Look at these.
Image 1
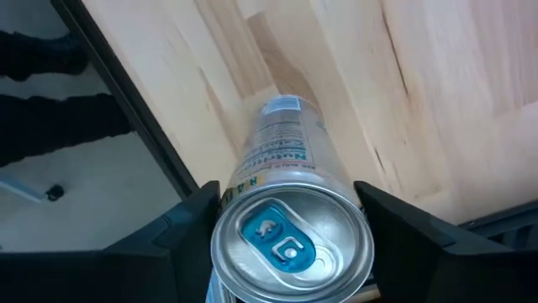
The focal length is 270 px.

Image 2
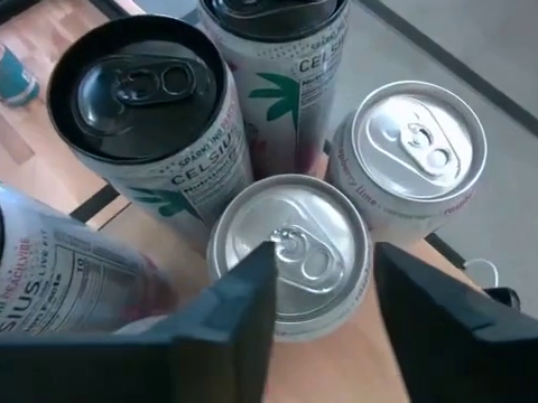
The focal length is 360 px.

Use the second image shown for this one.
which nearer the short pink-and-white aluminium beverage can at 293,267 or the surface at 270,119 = short pink-and-white aluminium beverage can at 293,267
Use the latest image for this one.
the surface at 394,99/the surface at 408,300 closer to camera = surface at 408,300
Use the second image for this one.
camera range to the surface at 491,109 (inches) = 55.6
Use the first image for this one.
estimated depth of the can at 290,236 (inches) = 3.3
